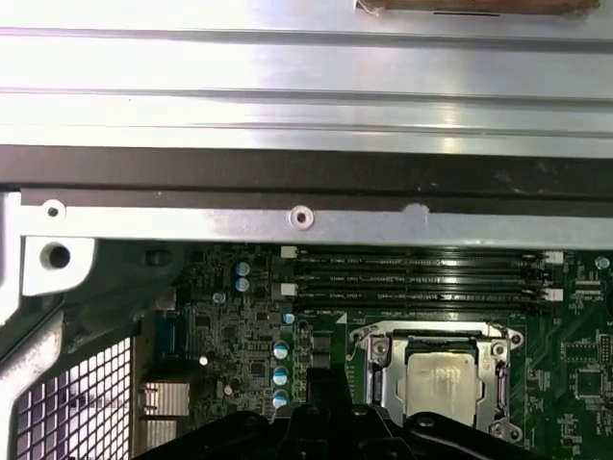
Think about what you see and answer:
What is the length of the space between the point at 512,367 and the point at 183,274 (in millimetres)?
202

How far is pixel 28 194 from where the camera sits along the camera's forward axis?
76 millimetres

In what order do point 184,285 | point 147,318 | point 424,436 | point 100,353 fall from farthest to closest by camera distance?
1. point 184,285
2. point 147,318
3. point 100,353
4. point 424,436

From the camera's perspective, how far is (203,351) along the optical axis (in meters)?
0.221

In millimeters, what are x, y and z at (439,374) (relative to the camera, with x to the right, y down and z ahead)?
(75, 82, 215)

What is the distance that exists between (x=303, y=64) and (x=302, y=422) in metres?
0.218

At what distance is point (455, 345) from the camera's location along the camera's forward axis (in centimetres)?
22.0

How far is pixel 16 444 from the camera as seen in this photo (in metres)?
0.103

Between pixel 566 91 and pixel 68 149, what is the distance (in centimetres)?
29.4

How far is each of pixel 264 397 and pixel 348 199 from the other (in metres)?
0.181

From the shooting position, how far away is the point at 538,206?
0.076 meters

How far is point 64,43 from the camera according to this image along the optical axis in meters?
0.250

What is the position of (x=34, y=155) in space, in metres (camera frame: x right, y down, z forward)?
(-0.054, -0.015, 0.075)

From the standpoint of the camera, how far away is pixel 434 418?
107 millimetres

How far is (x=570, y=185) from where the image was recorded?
0.248ft

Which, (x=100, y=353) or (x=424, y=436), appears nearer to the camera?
(x=424, y=436)

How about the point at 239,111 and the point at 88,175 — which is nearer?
the point at 88,175

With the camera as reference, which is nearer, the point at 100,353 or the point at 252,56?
the point at 100,353

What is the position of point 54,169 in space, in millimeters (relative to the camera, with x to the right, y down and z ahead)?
(-50, -12, 75)

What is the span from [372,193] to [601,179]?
46 mm

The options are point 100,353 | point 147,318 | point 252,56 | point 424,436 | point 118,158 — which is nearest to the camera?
point 118,158

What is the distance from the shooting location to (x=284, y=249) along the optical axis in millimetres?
206

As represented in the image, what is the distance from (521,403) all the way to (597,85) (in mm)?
212
